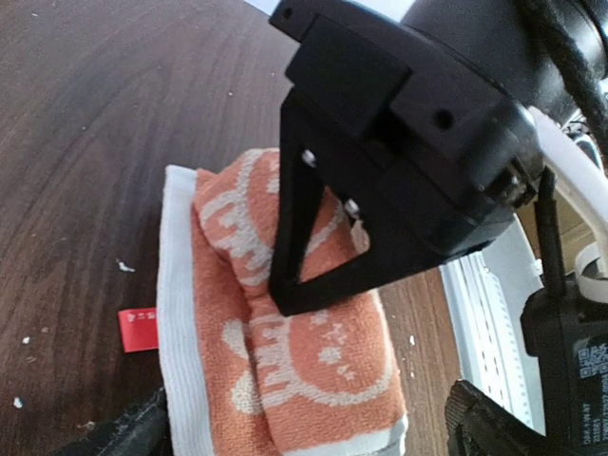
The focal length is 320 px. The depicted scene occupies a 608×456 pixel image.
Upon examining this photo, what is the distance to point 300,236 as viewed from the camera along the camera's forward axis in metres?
0.111

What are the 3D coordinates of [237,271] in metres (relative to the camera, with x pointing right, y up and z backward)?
(-0.028, -0.013, -0.119)

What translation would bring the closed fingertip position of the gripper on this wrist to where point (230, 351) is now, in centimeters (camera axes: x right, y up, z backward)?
(-3.0, 1.3, -1.0)

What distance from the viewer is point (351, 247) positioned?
0.113m

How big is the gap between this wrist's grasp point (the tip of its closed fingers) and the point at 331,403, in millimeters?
5

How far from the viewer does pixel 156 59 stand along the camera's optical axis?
0.177 meters

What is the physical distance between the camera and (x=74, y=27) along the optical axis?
140 millimetres

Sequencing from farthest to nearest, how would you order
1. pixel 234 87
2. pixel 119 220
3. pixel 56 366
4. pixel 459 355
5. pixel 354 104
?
1. pixel 459 355
2. pixel 234 87
3. pixel 119 220
4. pixel 56 366
5. pixel 354 104

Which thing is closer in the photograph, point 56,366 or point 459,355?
point 56,366

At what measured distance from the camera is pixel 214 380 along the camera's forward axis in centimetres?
9.5

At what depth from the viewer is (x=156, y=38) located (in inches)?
7.37

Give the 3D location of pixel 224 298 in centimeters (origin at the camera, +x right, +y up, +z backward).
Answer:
(-3.3, -2.3, -11.4)

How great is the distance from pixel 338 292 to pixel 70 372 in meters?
0.095

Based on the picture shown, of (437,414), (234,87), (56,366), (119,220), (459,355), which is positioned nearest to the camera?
(56,366)

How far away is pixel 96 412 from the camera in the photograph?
79mm

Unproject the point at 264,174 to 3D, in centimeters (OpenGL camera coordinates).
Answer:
(-1.8, 2.4, -11.8)

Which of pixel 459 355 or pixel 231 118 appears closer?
pixel 231 118

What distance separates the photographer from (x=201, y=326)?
103 millimetres

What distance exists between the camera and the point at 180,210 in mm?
121

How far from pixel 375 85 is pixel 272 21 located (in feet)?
0.120

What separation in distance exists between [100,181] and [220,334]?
8.6cm

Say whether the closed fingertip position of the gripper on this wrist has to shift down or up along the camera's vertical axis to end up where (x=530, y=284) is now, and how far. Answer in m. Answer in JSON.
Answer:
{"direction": "down", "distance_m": 0.041}

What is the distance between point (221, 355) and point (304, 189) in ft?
0.206

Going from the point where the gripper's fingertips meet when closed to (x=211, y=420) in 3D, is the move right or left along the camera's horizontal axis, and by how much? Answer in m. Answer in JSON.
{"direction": "left", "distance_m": 0.033}

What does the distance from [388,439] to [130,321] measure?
99mm

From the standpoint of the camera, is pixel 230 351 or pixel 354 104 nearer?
pixel 354 104

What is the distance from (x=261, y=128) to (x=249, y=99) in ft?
0.103
